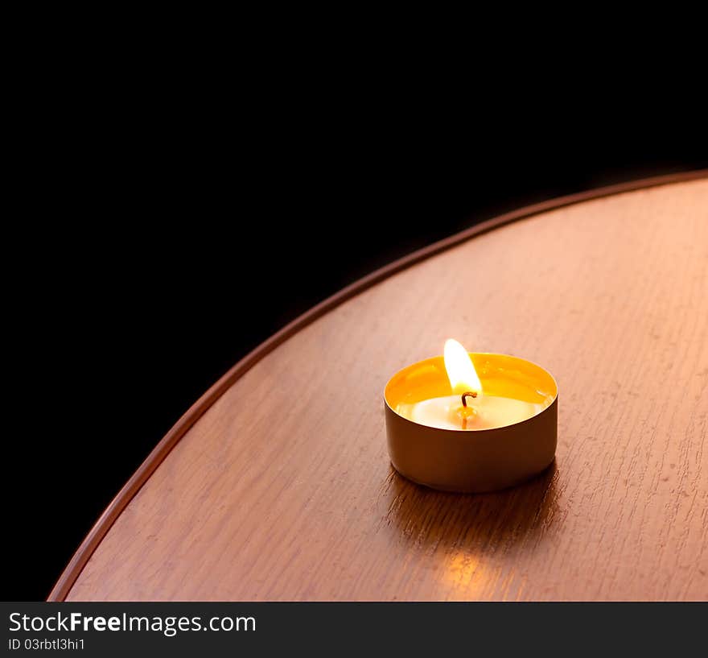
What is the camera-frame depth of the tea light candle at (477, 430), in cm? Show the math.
Edge pixels: (384, 423), (558, 423)
Actual size parallel to the image plane ~ 3.9 cm
Size in pixels = 558 - 384 = 174 px
Focal length ~ 2000 px
Distance from the camera = focal length * actual size / size in pixels = 2000 * 3.9 / 174 = 44.8 cm
